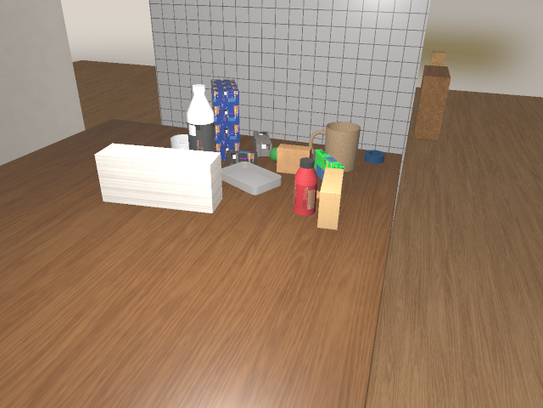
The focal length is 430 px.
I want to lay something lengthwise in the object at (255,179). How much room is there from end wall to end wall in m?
0.135 m
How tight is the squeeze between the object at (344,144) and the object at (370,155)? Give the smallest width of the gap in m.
0.044 m
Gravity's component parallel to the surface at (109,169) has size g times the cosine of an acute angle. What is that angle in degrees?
0°
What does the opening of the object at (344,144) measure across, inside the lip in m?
0.083 m
